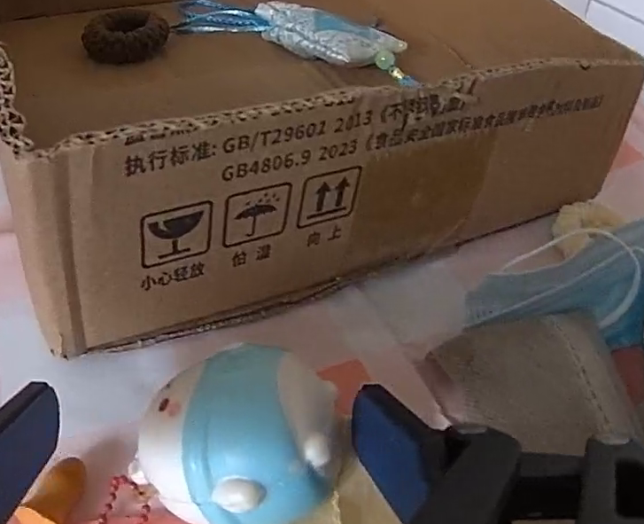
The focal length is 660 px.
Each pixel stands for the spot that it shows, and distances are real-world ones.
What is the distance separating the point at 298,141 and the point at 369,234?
0.055 metres

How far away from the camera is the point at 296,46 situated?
1.053 ft

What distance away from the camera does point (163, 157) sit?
15.4cm

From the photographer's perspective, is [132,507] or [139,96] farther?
[139,96]

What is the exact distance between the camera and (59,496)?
150 mm

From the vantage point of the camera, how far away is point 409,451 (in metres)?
0.109

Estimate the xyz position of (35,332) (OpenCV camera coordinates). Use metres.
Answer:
(-0.091, 0.023, 0.198)

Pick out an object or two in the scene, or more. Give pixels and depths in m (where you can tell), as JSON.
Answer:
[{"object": "brown scrunchie", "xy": [124, 34], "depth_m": 0.297}, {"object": "light blue pouch", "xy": [326, 34], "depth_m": 0.305}, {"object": "red bead string", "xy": [104, 520]}, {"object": "cardboard box", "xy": [357, 193], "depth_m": 0.203}]

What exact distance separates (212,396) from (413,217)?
11.1 centimetres

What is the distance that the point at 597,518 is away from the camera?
0.075 meters

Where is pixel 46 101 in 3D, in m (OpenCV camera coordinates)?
(-0.121, -0.072, 0.269)

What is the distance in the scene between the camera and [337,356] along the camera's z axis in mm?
213

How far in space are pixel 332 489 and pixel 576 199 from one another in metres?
0.197

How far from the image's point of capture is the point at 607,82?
23.9cm

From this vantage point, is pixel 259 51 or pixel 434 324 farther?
pixel 259 51

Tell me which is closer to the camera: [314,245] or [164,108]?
[314,245]

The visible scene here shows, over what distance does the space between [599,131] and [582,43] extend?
0.169 feet

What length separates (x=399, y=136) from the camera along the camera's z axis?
0.642ft
